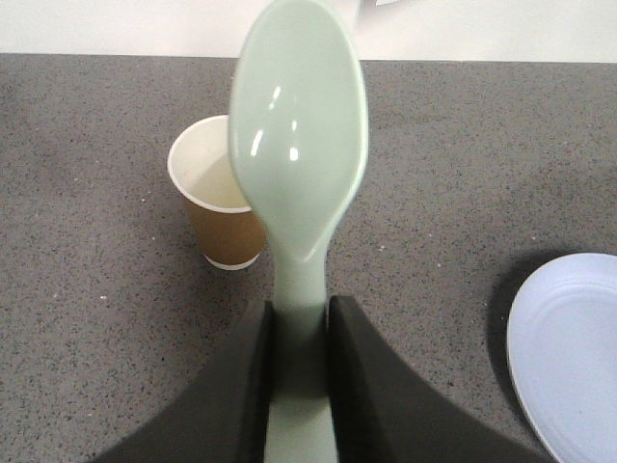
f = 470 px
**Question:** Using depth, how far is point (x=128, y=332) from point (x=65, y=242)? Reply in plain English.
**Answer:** Somewhere around 10.7 centimetres.

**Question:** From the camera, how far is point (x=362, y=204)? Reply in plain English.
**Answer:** About 49.3 centimetres.

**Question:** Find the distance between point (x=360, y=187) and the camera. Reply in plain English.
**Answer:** The camera is 50.4 centimetres from point (x=360, y=187).

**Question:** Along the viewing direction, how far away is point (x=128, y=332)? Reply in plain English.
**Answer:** Estimated at 39.9 centimetres.

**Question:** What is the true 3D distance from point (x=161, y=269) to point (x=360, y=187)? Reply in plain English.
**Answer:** About 21.7 centimetres, straight-line.

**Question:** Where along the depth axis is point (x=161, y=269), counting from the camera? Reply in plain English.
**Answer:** 43.2 centimetres.

